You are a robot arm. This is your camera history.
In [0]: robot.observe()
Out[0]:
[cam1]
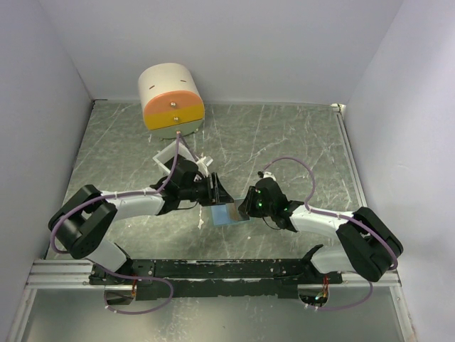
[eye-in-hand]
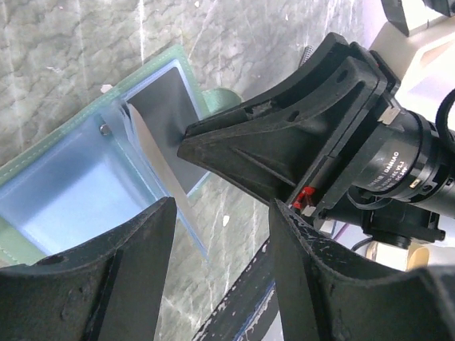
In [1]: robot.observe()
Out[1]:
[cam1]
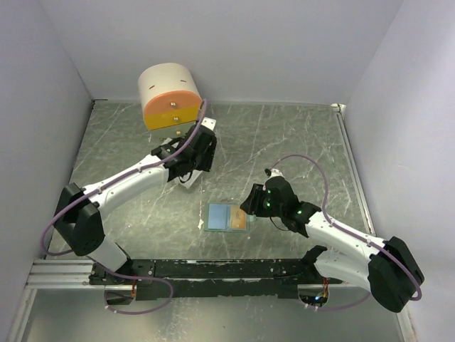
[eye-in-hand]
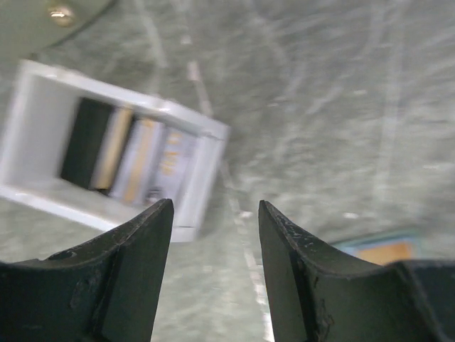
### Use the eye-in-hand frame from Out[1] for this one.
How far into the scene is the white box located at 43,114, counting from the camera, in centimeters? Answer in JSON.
{"value_cm": 26.1}

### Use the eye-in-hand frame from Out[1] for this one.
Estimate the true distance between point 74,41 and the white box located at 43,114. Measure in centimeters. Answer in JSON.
{"value_cm": 10.6}

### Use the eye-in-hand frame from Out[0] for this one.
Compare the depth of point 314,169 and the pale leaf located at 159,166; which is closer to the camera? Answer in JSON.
{"value": "point 314,169"}

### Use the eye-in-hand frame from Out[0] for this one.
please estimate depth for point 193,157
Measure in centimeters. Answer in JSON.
{"value_cm": 20.6}

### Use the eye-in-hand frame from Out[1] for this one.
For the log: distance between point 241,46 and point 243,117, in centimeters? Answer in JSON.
{"value_cm": 7.6}

